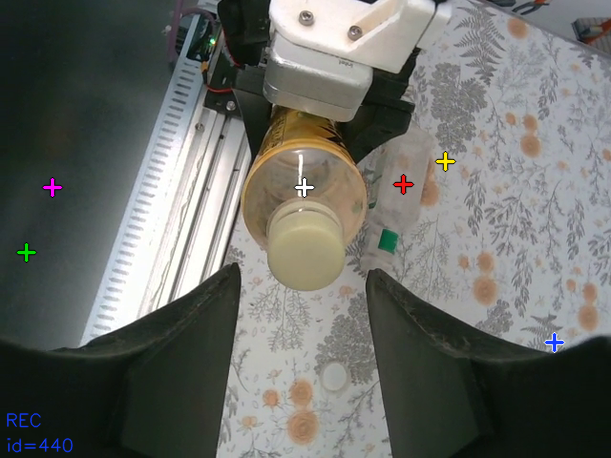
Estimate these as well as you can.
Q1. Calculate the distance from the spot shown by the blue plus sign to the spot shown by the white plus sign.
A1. 23.3 inches

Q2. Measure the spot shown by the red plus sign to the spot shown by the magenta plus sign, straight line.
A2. 18.1 inches

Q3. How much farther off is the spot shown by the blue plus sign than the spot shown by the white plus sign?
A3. 16.1 inches

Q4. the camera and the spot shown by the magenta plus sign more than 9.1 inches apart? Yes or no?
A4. yes

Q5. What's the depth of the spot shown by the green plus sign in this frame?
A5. 16.8 inches

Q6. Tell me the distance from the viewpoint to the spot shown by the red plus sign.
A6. 21.8 inches

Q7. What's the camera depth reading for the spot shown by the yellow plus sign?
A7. 22.8 inches

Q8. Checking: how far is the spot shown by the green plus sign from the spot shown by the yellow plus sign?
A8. 22.5 inches

